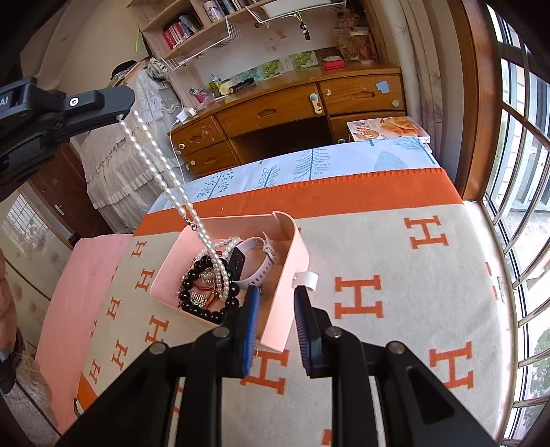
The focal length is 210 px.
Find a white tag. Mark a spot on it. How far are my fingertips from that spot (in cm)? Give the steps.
Where the fingertips would meet: at (277, 295), depth ≈ 12.9 cm
White tag: at (306, 279), depth ≈ 18.2 cm
Ahead = object depth − fingertip depth = 18.2 − 12.9 = 5.3 cm
Right of the fingertips ≈ 2.6 cm
Down from the fingertips ≈ 0.0 cm
Total distance = √(ahead² + right² + down²) = √(5.3² + 2.6² + 0.0²) = 5.9 cm
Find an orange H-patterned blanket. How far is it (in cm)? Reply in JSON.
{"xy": [413, 275], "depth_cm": 17.1}
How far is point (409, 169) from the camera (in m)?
0.255
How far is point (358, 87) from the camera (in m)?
0.598
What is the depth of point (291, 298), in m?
0.187
